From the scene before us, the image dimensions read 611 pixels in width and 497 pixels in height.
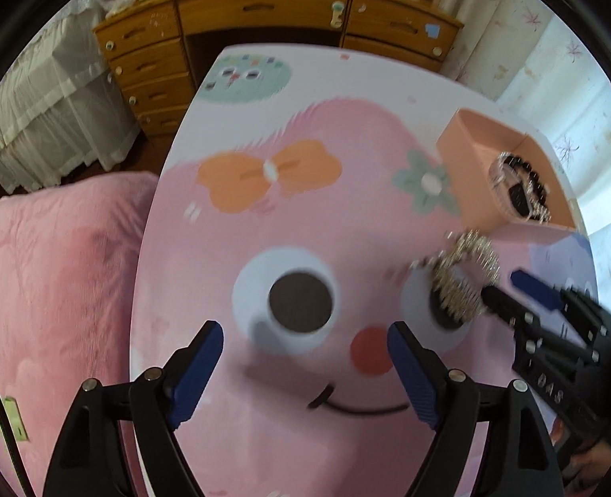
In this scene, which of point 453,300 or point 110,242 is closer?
point 453,300

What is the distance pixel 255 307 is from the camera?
0.486 ft

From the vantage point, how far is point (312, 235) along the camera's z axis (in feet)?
0.546

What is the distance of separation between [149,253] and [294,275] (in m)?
0.108

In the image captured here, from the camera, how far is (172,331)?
13.8 cm

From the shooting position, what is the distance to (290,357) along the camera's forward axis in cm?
14.0

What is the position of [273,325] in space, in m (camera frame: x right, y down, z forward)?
(-0.020, 0.047, 0.145)

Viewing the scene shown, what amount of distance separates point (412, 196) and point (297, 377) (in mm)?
161

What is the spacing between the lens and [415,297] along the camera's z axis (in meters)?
0.158

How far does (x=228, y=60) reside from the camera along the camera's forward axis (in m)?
0.238

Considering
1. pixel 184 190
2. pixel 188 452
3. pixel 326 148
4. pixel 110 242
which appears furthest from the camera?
pixel 110 242

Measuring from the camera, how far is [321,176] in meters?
0.183

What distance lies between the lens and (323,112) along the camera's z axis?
0.209 metres

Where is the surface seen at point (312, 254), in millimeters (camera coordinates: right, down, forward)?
(5, 4, 162)

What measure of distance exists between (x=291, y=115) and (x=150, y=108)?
0.938 meters

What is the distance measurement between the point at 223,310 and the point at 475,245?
19.2 cm

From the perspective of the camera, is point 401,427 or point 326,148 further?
point 326,148
